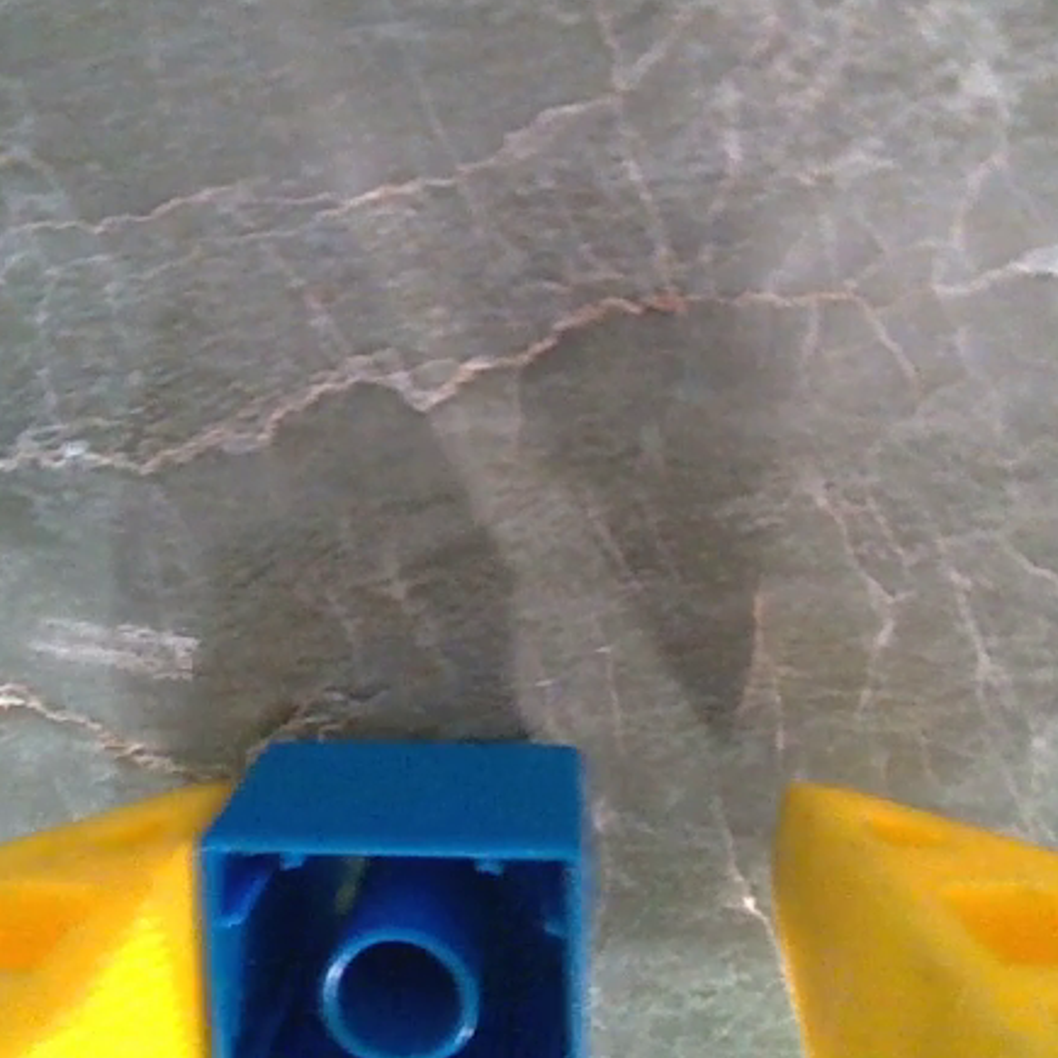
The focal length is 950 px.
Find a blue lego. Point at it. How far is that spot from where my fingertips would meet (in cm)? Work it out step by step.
Where the fingertips would meet: pixel (517, 831), depth ~ 9.3 cm
Blue lego: pixel (397, 888), depth ~ 8.3 cm
Forward = object depth - fingertip depth = 8.3 - 9.3 = -1.0 cm
Right of the fingertips ~ -1.1 cm
Down from the fingertips ~ 0.1 cm
Straight-line distance = sqrt(forward**2 + right**2 + down**2) = sqrt((-1.0)**2 + (-1.1)**2 + 0.1**2) = 1.5 cm
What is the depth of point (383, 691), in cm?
9.8
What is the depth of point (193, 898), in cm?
7.9
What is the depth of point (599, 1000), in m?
0.102
